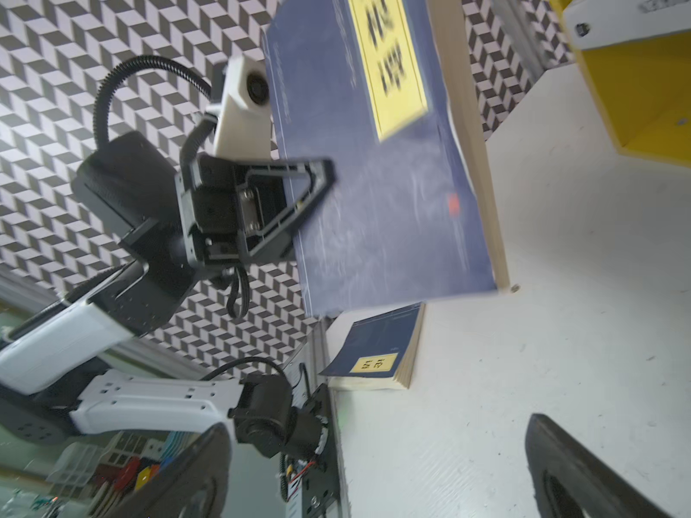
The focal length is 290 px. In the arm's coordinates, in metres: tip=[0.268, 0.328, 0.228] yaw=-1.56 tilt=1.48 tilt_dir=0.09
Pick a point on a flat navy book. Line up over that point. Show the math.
Flat navy book: pixel (378, 354)
Spot straight below the gripper: below the picture
Error right in the picture ≈ -0.132 m
Error up in the picture ≈ 0.237 m
Picture right, in the arm's axes = (cos(yaw), sin(yaw)) = (cos(-1.56), sin(-1.56)) = (0.011, -1.000)
Picture up, in the arm's axes = (-sin(yaw), cos(yaw)) = (1.000, 0.011)
Move = error right × picture right + error up × picture up = -0.132 × (0.011, -1.000) + 0.237 × (1.000, 0.011) = (0.236, 0.135) m
Target = tip + move = (0.268, 0.328) + (0.236, 0.135) = (0.504, 0.463) m
Length of the move = √(0.236² + 0.135²) = 0.272 m
Lined up already (within 0.02 m)? 0.272 ≥ 0.02, so no
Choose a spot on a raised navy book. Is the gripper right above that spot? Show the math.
Raised navy book: pixel (386, 215)
Spot straight below the gripper: below the picture
Error right in the picture ≈ 0.038 m
Error up in the picture ≈ 0.084 m
Picture right, in the arm's axes = (cos(yaw), sin(yaw)) = (cos(-1.56), sin(-1.56)) = (0.011, -1.000)
Picture up, in the arm's axes = (-sin(yaw), cos(yaw)) = (1.000, 0.011)
Move = error right × picture right + error up × picture up = 0.038 × (0.011, -1.000) + 0.084 × (1.000, 0.011) = (0.084, -0.037) m
Target = tip + move = (0.268, 0.328) + (0.084, -0.037) = (0.352, 0.291) m
Length of the move = √(0.084² + (-0.037)²) = 0.092 m
Lined up (within 0.02 m)? 0.092 ≥ 0.02, so no
